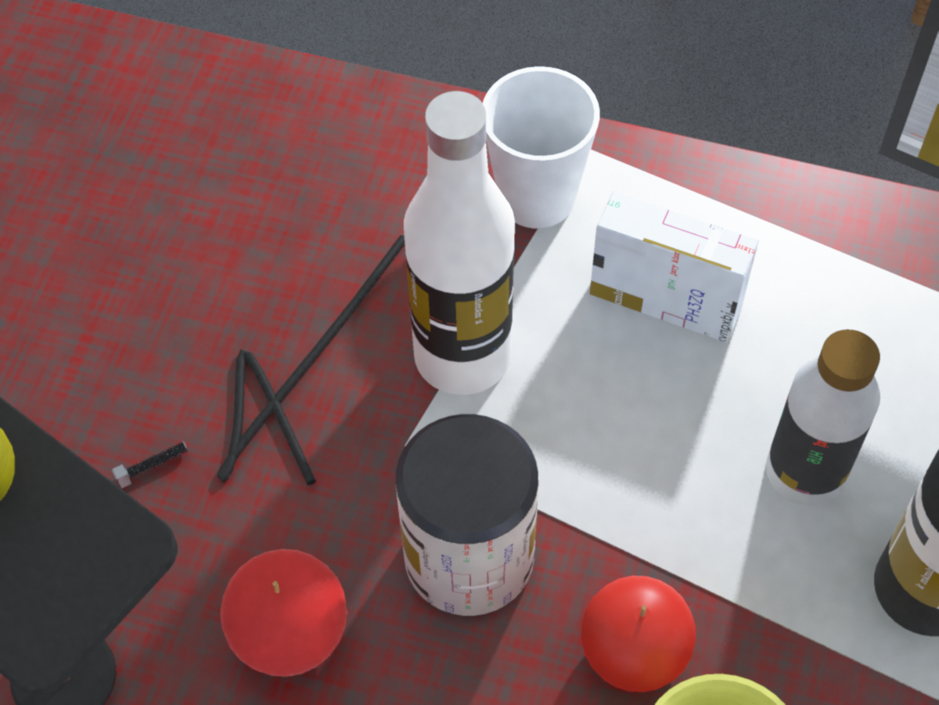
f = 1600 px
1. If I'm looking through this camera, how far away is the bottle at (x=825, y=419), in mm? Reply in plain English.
About 846 millimetres from the camera.
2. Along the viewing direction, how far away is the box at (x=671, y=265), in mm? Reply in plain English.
Looks like 941 millimetres.
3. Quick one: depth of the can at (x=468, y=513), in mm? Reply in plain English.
The depth is 811 millimetres.
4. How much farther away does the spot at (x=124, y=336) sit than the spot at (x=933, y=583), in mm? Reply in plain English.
160 millimetres more distance.
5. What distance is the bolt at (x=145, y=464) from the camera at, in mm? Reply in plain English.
Maybe 940 millimetres.
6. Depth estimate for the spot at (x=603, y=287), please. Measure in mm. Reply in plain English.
The spot at (x=603, y=287) sits about 991 millimetres away.
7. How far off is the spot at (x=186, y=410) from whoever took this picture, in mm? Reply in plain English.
The spot at (x=186, y=410) sits about 968 millimetres away.
